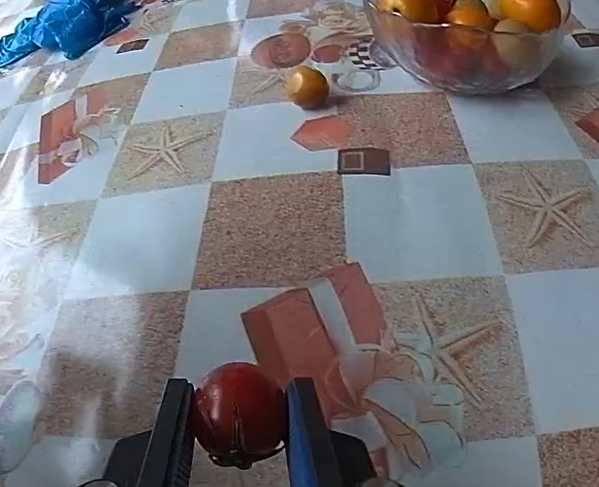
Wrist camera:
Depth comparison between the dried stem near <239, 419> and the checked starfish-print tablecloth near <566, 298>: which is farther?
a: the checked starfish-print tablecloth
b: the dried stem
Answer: a: the checked starfish-print tablecloth
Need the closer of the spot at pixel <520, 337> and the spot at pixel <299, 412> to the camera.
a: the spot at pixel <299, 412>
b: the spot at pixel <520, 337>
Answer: a: the spot at pixel <299, 412>
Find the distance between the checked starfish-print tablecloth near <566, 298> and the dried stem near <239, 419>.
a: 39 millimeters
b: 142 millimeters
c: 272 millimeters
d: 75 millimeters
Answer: b: 142 millimeters
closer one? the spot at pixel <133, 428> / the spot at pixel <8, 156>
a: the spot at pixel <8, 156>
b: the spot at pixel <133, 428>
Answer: b: the spot at pixel <133, 428>
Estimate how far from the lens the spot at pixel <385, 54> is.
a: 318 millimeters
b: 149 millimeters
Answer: a: 318 millimeters
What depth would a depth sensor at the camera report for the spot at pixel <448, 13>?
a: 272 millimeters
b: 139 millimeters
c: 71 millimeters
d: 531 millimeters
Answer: a: 272 millimeters
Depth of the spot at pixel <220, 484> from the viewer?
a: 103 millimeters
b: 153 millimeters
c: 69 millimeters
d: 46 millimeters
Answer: b: 153 millimeters
